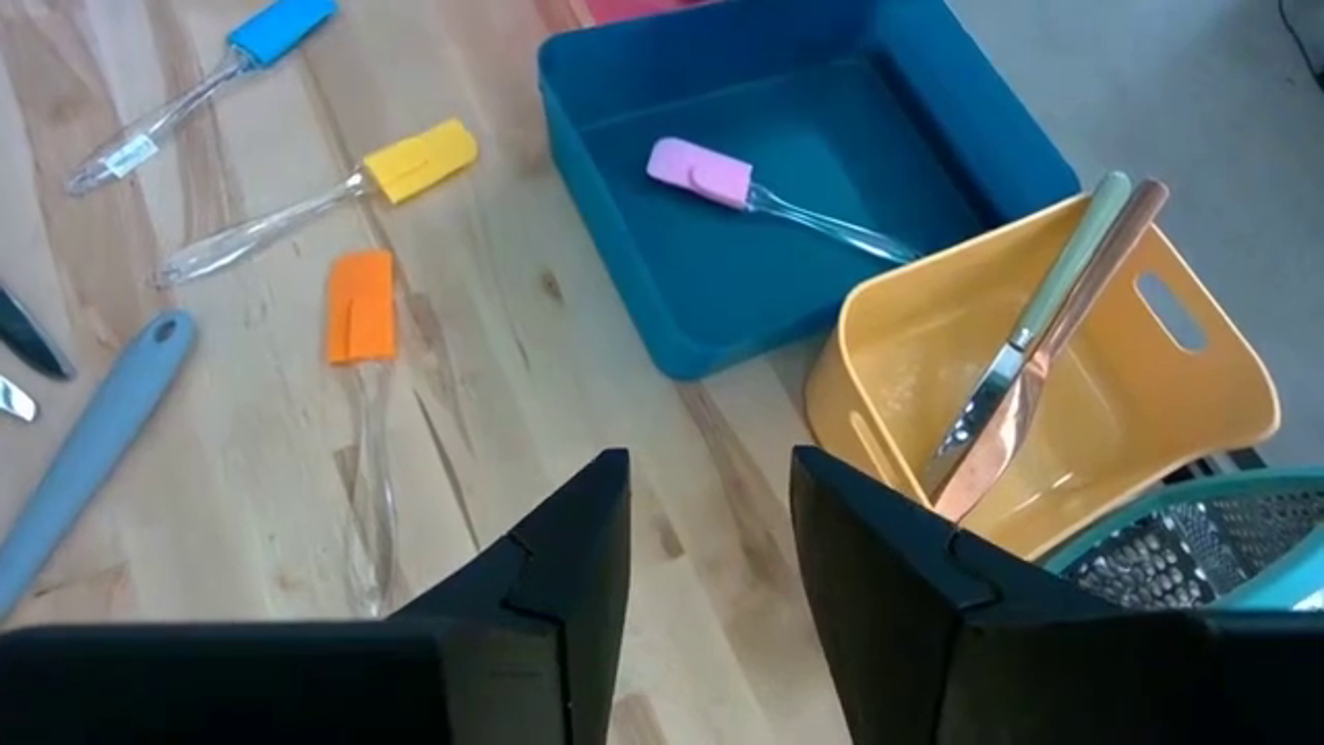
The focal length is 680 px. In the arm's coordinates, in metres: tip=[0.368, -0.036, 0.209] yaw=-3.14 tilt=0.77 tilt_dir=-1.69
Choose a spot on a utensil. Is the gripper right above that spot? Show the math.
Utensil: at (131, 392)
Going straight down, the gripper lands at: (624, 595)
Error right in the picture ≈ -0.221 m
Error up in the picture ≈ 0.079 m
Picture right, in the arm's axes = (cos(yaw), sin(yaw)) = (cos(-3.14), sin(-3.14)) = (-1.000, -0.002)
Picture up, in the arm's axes = (-sin(yaw), cos(yaw)) = (0.002, -1.000)
Move = error right × picture right + error up × picture up = -0.221 × (-1.000, -0.002) + 0.079 × (0.002, -1.000) = (0.221, -0.079) m
Goal = tip + move = (0.368, -0.036) + (0.221, -0.079) = (0.589, -0.115) m
Length of the move = √(0.221² + (-0.079)²) = 0.235 m
Lined up (within 0.02 m)? 0.235 ≥ 0.02, so no
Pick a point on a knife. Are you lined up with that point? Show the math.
Knife: at (38, 352)
Going straight down, the gripper lands at: (624, 595)
Error right in the picture ≈ -0.267 m
Error up in the picture ≈ 0.097 m
Picture right, in the arm's axes = (cos(yaw), sin(yaw)) = (cos(-3.14), sin(-3.14)) = (-1.000, -0.002)
Picture up, in the arm's axes = (-sin(yaw), cos(yaw)) = (0.002, -1.000)
Move = error right × picture right + error up × picture up = -0.267 × (-1.000, -0.002) + 0.097 × (0.002, -1.000) = (0.267, -0.096) m
Goal = tip + move = (0.368, -0.036) + (0.267, -0.096) = (0.635, -0.132) m
Length of the move = √(0.267² + (-0.096)²) = 0.284 m
Lined up (within 0.02 m)? 0.284 ≥ 0.02, so no
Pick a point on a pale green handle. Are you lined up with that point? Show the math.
Pale green handle: at (1114, 187)
Going straight down, the gripper lands at: (624, 595)
Error right in the picture ≈ 0.236 m
Error up in the picture ≈ 0.192 m
Picture right, in the arm's axes = (cos(yaw), sin(yaw)) = (cos(-3.14), sin(-3.14)) = (-1.000, -0.002)
Picture up, in the arm's axes = (-sin(yaw), cos(yaw)) = (0.002, -1.000)
Move = error right × picture right + error up × picture up = 0.236 × (-1.000, -0.002) + 0.192 × (0.002, -1.000) = (-0.236, -0.192) m
Goal = tip + move = (0.368, -0.036) + (-0.236, -0.192) = (0.132, -0.228) m
Length of the move = √((-0.236)² + (-0.192)²) = 0.304 m
Lined up (within 0.02 m)? 0.304 ≥ 0.02, so no
